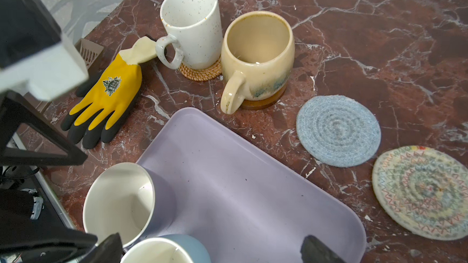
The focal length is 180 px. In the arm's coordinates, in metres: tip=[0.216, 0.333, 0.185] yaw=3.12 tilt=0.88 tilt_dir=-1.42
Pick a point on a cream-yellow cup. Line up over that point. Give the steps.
Cream-yellow cup: pixel (258, 50)
Where the gripper would land: (233, 228)
Error right in the picture ~ 0.057 m
Error up in the picture ~ 0.238 m
Picture right, in the arm's axes = (cos(yaw), sin(yaw)) = (cos(3.12), sin(3.12)) = (-1.000, 0.022)
Picture up, in the arm's axes = (-sin(yaw), cos(yaw)) = (-0.022, -1.000)
Move = error right * picture right + error up * picture up = 0.057 * (-1.000, 0.022) + 0.238 * (-0.022, -1.000) = (-0.062, -0.237) m
New position = tip + move = (0.216, 0.333) + (-0.062, -0.237) = (0.154, 0.096) m
Length of the move = sqrt((-0.062)**2 + (-0.237)**2) = 0.245 m
Already lined up (within 0.02 m)? 0.245 >= 0.02, so no
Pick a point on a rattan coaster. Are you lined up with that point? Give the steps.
Rattan coaster: pixel (203, 75)
Where the gripper would land: (233, 228)
Error right in the picture ~ -0.040 m
Error up in the picture ~ 0.248 m
Picture right, in the arm's axes = (cos(yaw), sin(yaw)) = (cos(3.12), sin(3.12)) = (-1.000, 0.022)
Picture up, in the arm's axes = (-sin(yaw), cos(yaw)) = (-0.022, -1.000)
Move = error right * picture right + error up * picture up = -0.040 * (-1.000, 0.022) + 0.248 * (-0.022, -1.000) = (0.035, -0.249) m
New position = tip + move = (0.216, 0.333) + (0.035, -0.249) = (0.251, 0.084) m
Length of the move = sqrt(0.035**2 + (-0.249)**2) = 0.251 m
Lined up (within 0.02 m)? 0.251 >= 0.02, so no
